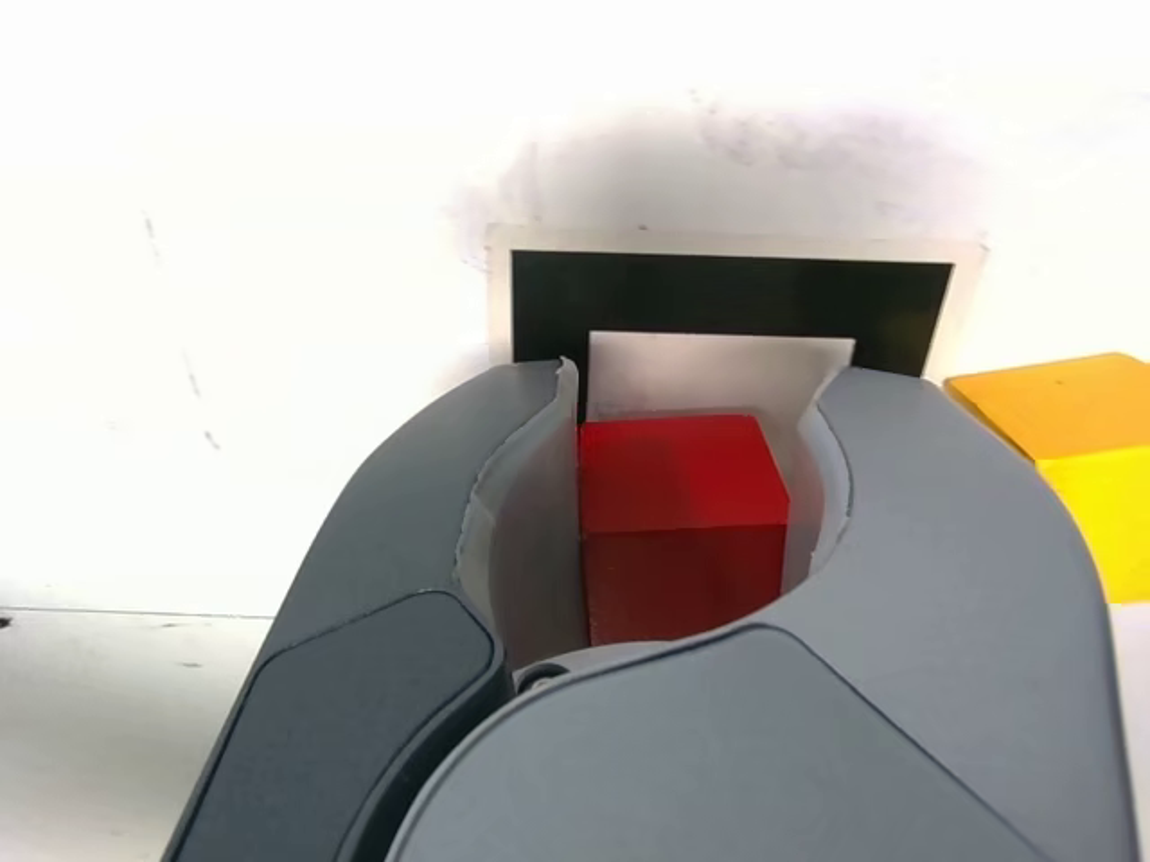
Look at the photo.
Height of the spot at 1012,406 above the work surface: 16 millimetres.
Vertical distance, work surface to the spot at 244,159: 0 millimetres.
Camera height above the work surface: 152 millimetres.
